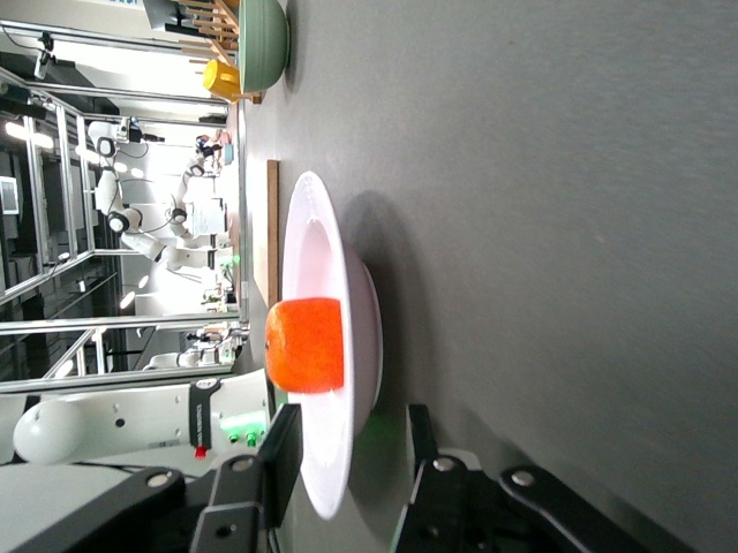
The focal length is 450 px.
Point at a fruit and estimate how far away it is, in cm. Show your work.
Pixel: (307, 347)
Opposite edges: (302, 299), (306, 393)
Span in the image = √((306 - 302)² + (393 - 299)²) = 94 px
Real span ≈ 5.9 cm
Depth = focal length · real span / span in the image = 450 · 5.9 / 94 = 28.2 cm
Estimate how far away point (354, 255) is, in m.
0.243
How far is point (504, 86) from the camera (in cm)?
14.7
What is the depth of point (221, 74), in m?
0.923
